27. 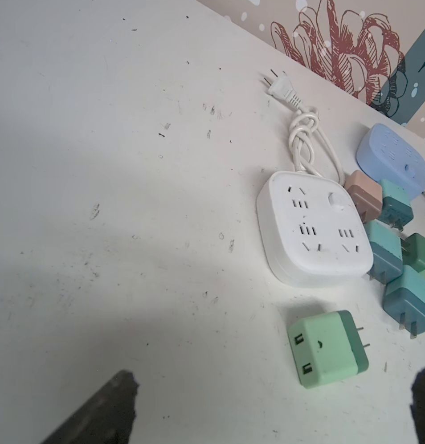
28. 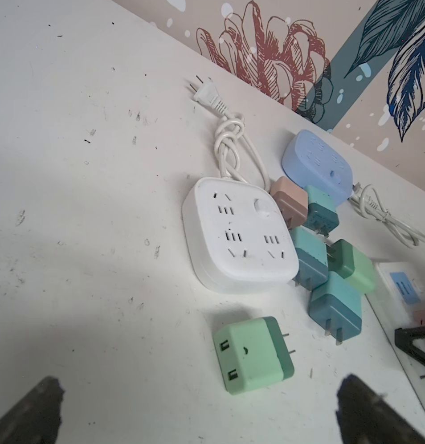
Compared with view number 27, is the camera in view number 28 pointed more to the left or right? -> right
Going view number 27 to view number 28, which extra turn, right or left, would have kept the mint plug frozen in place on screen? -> left
